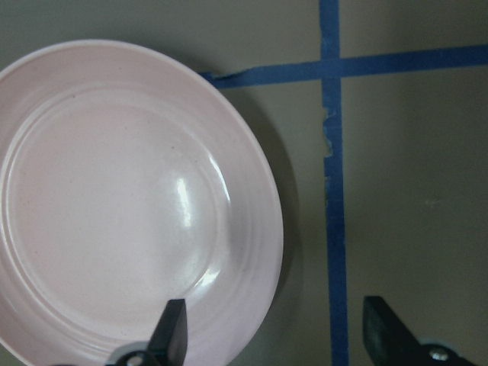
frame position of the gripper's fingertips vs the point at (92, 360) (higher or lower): Higher
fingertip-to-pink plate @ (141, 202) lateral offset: Left 75 mm
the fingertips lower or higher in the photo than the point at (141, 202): Lower
